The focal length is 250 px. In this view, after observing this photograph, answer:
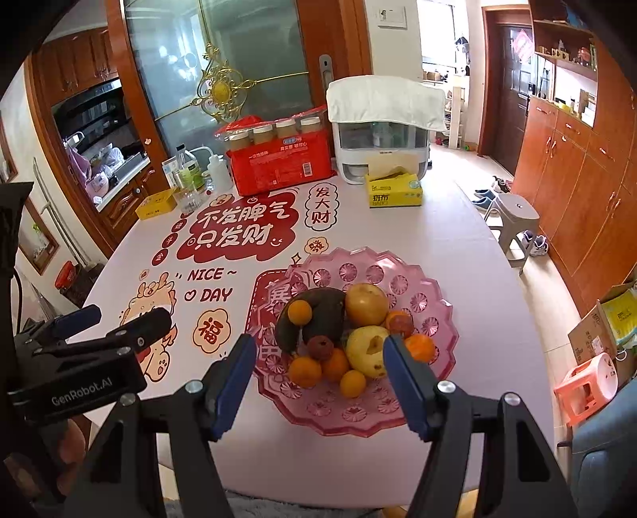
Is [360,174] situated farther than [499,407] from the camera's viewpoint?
Yes

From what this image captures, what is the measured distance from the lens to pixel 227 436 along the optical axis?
27.8 cm

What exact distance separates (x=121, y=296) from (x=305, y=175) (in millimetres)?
627

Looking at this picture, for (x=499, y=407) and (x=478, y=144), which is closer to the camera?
(x=499, y=407)

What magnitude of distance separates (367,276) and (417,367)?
0.991 ft

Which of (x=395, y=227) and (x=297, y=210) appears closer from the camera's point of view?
(x=395, y=227)

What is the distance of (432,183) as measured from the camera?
620 mm

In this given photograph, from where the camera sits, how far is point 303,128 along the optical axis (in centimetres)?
58.3

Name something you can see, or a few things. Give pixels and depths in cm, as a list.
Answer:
- pink scalloped plastic plate [402,274]: 35.9 cm
- dark avocado [322,314]: 33.0 cm
- reddish lychee [320,346]: 28.7 cm
- stool [517,215]: 96.2 cm

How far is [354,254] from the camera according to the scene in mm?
386

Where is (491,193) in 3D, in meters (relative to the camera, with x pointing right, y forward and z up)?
(1.536, 1.692, 0.724)

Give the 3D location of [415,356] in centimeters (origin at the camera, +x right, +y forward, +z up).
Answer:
(11.4, 26.1, -9.7)

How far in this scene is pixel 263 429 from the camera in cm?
28.4

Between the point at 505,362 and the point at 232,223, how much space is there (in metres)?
0.68

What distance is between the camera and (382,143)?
0.55 meters

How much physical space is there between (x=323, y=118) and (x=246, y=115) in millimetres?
289

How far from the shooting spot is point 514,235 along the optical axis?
105.0cm

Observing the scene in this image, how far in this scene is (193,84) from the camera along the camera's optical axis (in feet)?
1.83
